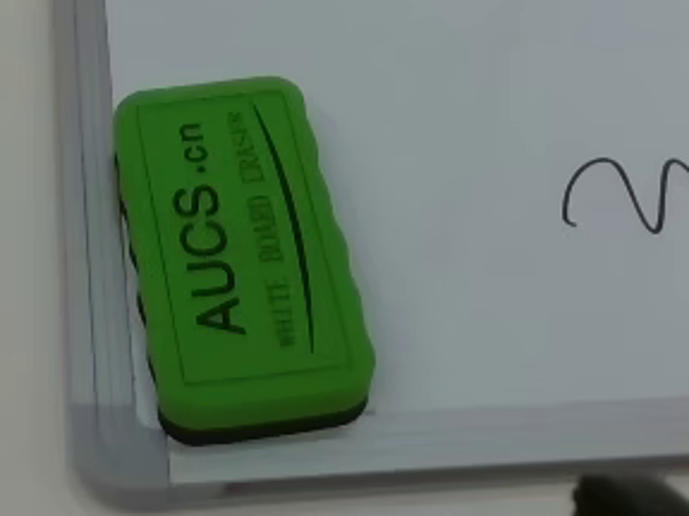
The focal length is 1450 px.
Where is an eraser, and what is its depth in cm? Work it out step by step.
Position in the image: (235, 256)
Endpoints: (138, 277), (343, 240)
Size in pixels = sqrt((343 - 138)^2 + (277 - 240)^2) = 208 px
Actual size ≈ 5.8 cm
Distance from the camera = focal length * actual size / size in pixels = 1450 * 5.8 / 208 = 40.4 cm
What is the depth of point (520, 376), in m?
0.408
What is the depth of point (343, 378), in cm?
38.0
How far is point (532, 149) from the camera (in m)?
0.455
